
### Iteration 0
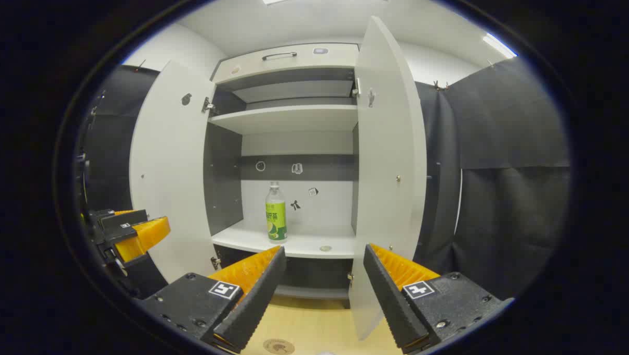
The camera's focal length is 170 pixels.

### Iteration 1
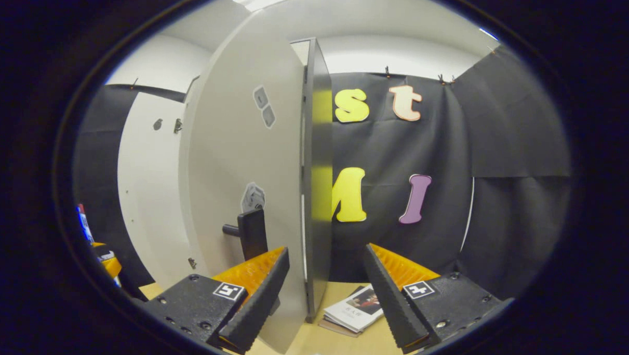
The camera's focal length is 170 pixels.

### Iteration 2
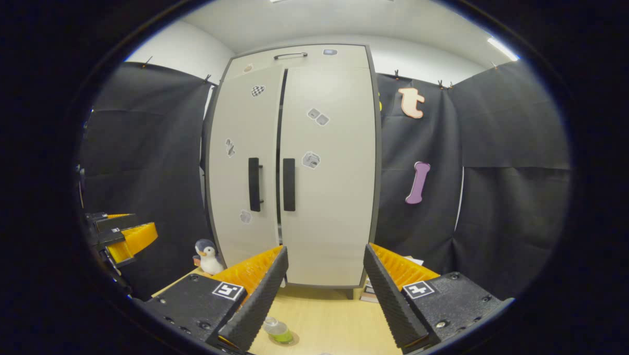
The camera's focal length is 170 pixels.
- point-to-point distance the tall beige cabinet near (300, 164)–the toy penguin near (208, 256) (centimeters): 66.6
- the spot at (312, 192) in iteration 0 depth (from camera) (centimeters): 63.2
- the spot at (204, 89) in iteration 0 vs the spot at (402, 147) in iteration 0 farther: spot at (204, 89) in iteration 0
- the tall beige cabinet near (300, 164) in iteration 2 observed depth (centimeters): 40.8
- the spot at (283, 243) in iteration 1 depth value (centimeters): 24.6
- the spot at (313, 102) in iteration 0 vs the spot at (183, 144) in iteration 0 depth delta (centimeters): 30.4
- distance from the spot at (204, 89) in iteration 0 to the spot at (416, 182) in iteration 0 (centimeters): 61.0
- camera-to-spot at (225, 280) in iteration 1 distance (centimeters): 7.6
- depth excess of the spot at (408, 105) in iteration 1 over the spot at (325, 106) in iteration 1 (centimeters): 27.8
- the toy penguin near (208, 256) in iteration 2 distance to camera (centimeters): 57.1
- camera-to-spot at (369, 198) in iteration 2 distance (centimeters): 41.2
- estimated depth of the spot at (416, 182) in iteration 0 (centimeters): 13.7
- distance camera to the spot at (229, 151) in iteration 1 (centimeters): 14.5
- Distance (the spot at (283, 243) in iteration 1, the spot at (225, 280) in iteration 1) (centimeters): 17.7
